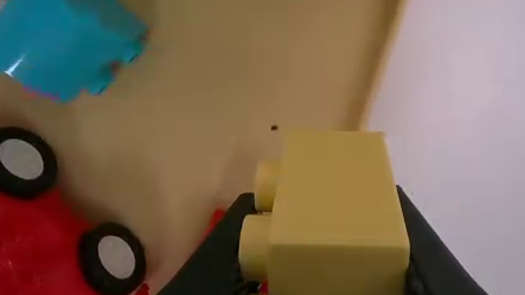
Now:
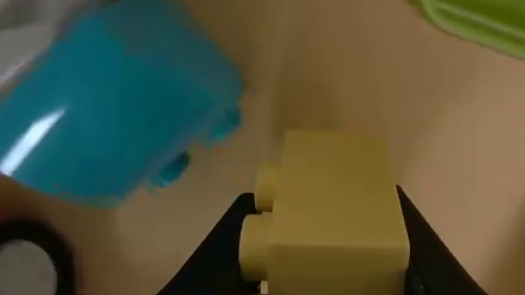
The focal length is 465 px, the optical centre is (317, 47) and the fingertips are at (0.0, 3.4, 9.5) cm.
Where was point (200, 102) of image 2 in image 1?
[109, 37]
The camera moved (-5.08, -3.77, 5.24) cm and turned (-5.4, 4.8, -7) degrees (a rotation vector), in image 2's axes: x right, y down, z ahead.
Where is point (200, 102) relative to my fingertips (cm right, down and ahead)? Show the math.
Same point in image 1: (109, 37)
Lens distortion: small
Corrected for the turn = (109, 37) rotated by (5.4, -4.8, 7) degrees = (64, -38)
Disparity in y = -38 - 102 = -140 px
Pixels from centre = -38 - 47 = -85 px
Depth = (focal length * move down - pixels from centre * move ahead) / disparity = (465 * (-3.77) - (-85) * 5.24) / (-140) = (-1753.05 - (-445.4)) / (-140) = -1307.65 / (-140) = 9.3 cm
Right of the camera = (x - centre x) * depth / focal length = (200 - 317) * 9.3 / 465 = -2.3 cm
Down from the camera = (y - centre y) * depth / focal length = (102 - 47) * 9.3 / 465 = 1.1 cm
From the fingertips = (right, down, depth) - fingertips = (-2.3, 1.1, 9.3) - (0.0, 3.4, 9.5) = (-2.3, -2.3, -0.2) cm
Between the fingers? no
